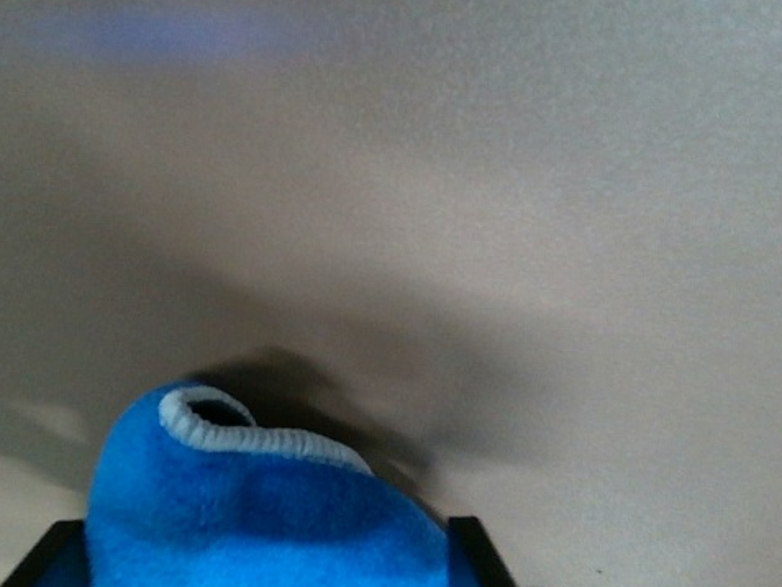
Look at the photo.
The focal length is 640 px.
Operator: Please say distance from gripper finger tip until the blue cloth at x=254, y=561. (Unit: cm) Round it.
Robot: Approx. 3 centimetres
